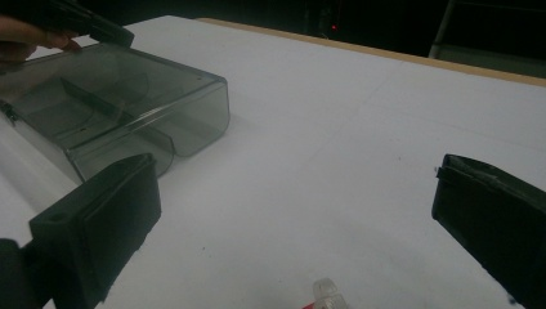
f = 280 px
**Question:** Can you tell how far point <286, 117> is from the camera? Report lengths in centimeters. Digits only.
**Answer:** 26.8

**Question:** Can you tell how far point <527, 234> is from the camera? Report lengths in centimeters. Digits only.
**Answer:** 6.1

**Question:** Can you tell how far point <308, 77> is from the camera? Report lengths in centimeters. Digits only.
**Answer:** 34.3

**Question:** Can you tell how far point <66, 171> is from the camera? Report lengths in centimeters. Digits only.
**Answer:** 19.0

